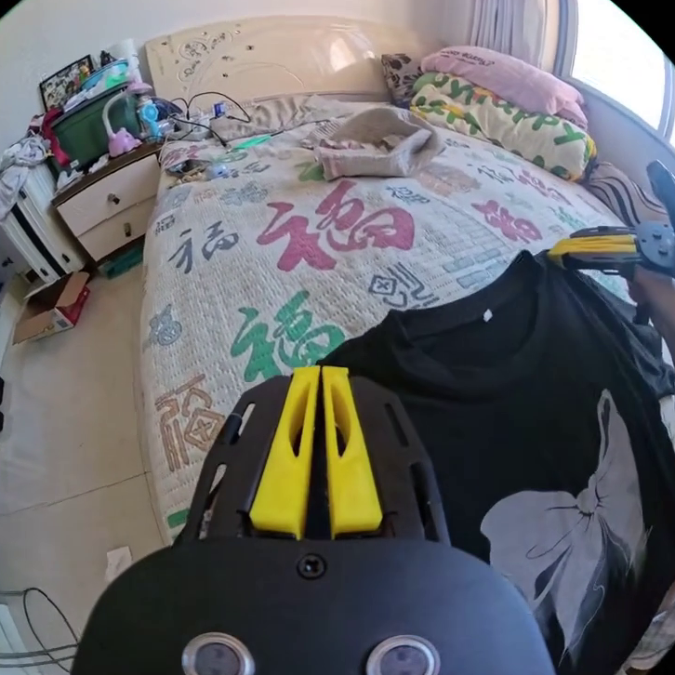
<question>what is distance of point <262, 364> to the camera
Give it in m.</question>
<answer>Measured from the camera, point <262, 364> is 0.227 m away.</answer>
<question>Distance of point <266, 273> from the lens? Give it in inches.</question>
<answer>Point <266, 273> appears at a camera distance of 11.7 in.</answer>
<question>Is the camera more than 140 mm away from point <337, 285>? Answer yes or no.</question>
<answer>Yes</answer>
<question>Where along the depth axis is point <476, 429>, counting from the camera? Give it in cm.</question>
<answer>Point <476, 429> appears at a camera distance of 18.6 cm.</answer>
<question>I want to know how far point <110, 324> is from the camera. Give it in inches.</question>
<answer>The camera sees point <110, 324> at a depth of 32.1 in.</answer>
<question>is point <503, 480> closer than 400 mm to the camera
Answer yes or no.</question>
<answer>Yes</answer>
